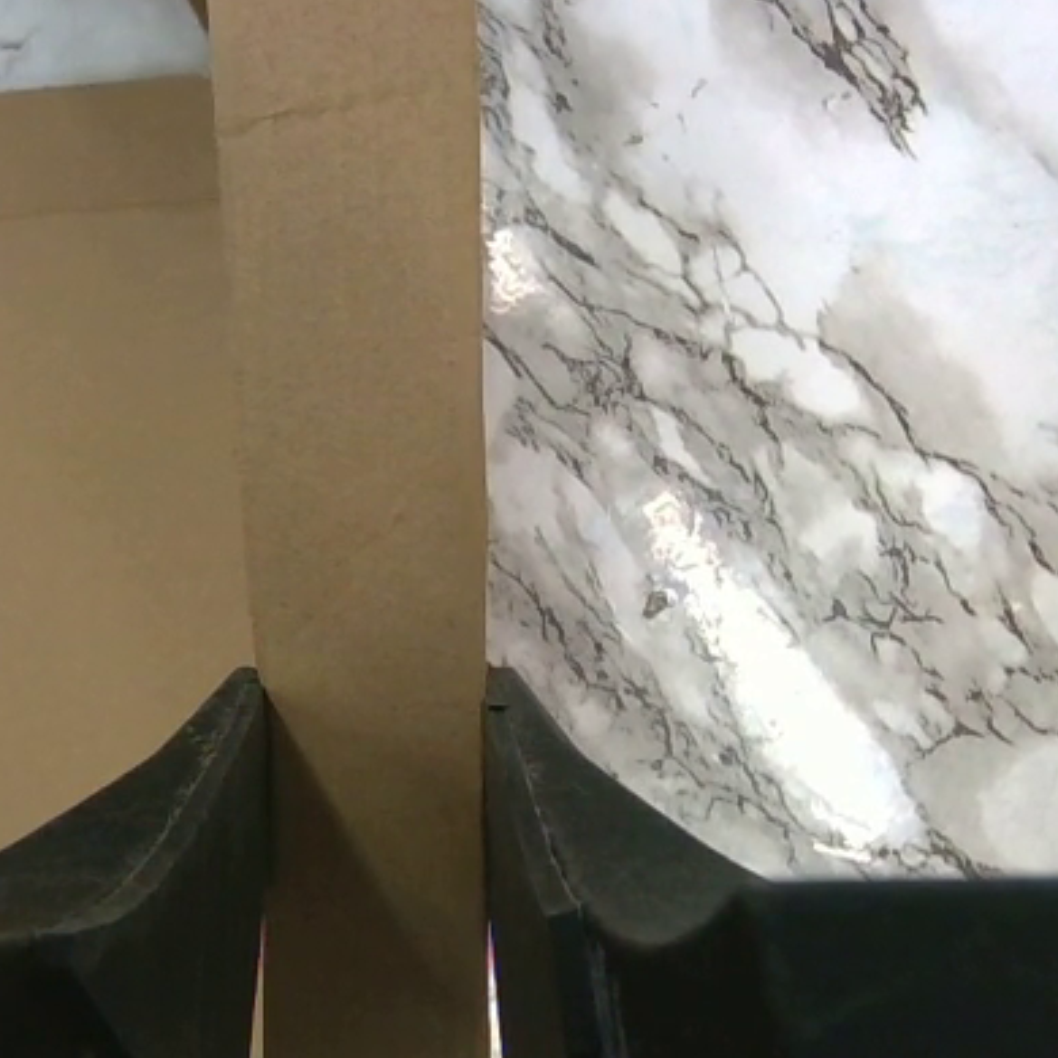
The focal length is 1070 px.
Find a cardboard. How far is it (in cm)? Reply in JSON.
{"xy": [340, 4], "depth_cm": 11.4}
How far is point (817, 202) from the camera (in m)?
0.24
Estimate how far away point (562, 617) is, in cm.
25.6
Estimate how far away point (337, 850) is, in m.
0.13
